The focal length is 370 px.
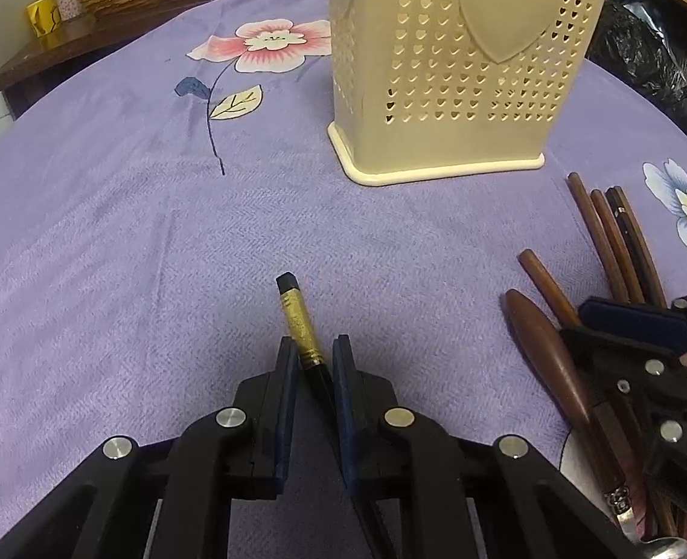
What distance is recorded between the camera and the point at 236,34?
318 millimetres

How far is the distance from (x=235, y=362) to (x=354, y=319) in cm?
4.7

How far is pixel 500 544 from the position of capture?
5.5cm

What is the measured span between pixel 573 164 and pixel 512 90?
0.094 meters

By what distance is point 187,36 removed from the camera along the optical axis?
1.048 ft

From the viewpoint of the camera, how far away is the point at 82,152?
0.645 ft

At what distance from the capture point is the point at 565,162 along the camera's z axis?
0.691 feet

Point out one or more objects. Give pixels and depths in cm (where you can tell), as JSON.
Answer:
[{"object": "gold band", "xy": [299, 325]}, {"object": "purple table", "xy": [102, 223], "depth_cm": 16.1}, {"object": "cream basket", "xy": [459, 48], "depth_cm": 12.9}]

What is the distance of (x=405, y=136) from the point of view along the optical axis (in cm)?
16.6

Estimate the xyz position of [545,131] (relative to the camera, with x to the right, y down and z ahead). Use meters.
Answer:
(0.121, -0.084, 0.182)

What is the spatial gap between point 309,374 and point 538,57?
17.6 cm

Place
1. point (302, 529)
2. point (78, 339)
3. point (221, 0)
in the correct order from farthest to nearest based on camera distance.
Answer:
1. point (221, 0)
2. point (78, 339)
3. point (302, 529)

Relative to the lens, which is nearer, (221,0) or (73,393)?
(73,393)

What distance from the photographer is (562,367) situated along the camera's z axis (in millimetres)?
120

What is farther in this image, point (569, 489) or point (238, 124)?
point (238, 124)

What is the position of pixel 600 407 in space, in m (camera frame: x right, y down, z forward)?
(0.104, 0.052, 0.116)

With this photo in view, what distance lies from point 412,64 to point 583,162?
16.3cm

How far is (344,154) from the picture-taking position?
0.623 ft
